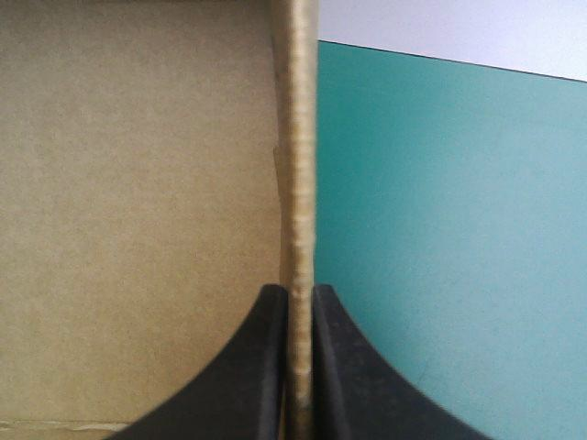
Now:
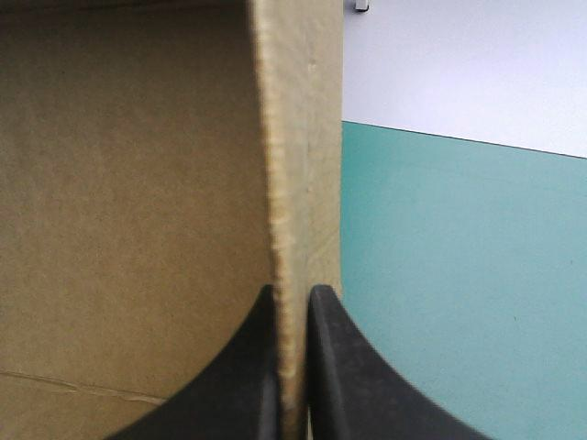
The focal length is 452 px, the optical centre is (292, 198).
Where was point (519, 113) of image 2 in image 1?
out of view
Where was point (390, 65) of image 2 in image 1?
out of view
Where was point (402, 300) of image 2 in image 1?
[515, 314]
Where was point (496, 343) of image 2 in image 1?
out of view
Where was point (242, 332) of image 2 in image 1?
on the gripper
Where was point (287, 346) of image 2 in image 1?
moved
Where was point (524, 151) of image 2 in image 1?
out of view
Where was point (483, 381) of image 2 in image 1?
out of view
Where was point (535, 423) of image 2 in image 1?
out of view
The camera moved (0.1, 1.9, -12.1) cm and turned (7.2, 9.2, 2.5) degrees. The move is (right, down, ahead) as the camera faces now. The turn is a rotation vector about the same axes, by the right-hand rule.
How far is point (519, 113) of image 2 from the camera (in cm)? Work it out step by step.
Match in image 1: out of view, so can't triangulate
Estimated depth ~ 71.5 cm
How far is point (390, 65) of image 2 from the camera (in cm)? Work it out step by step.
Match in image 1: out of view, so can't triangulate
Estimated depth ~ 82.5 cm
